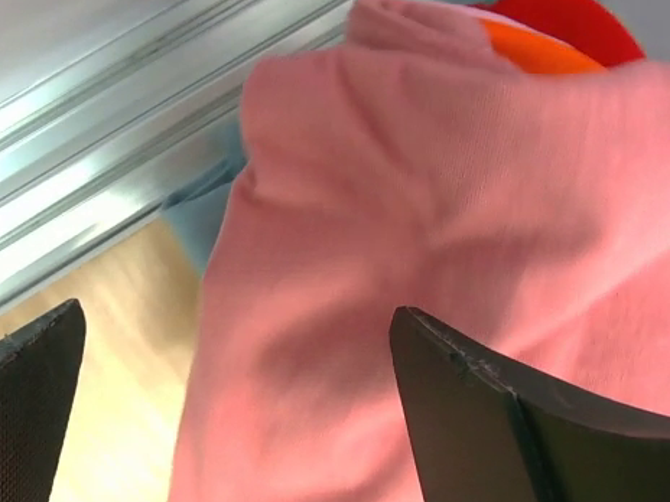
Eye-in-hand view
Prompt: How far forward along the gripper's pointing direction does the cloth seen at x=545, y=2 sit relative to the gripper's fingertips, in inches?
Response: 5.5 inches

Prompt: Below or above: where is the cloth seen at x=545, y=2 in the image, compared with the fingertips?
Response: above

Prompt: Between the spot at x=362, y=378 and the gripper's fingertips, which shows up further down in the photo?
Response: the spot at x=362, y=378

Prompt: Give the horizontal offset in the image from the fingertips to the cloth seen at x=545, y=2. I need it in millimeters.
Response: right by 121 millimeters

